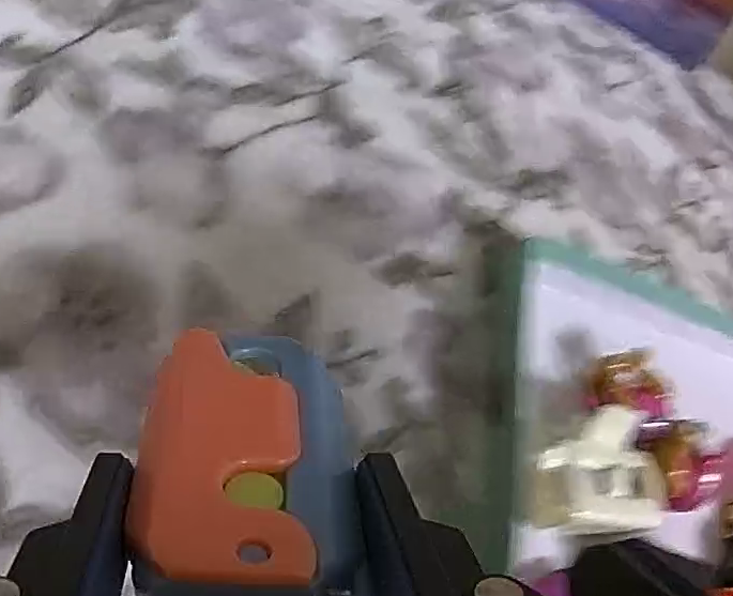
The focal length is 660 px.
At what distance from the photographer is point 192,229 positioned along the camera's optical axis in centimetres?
24.6

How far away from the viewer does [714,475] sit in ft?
0.841

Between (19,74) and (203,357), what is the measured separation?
201 millimetres

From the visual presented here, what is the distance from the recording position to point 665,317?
32.2 centimetres

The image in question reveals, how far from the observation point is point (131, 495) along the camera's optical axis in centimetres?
10.1

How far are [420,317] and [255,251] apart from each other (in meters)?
0.073

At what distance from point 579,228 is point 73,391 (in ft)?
0.854

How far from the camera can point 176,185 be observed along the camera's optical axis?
0.251 metres

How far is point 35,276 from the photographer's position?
212 mm

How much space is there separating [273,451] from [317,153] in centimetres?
19.6

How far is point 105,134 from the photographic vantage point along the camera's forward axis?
0.247 meters

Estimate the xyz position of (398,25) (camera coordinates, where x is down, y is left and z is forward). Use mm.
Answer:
(-153, -23, 350)

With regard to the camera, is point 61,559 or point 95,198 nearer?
point 61,559

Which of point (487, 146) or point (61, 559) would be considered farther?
point (487, 146)

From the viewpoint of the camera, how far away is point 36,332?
20.4cm

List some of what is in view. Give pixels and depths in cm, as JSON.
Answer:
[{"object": "teal-rimmed tray", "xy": [520, 382], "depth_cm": 24.4}]

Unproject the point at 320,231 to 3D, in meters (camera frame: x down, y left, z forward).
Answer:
(-0.027, 0.019, 0.269)

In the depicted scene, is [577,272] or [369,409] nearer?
[369,409]
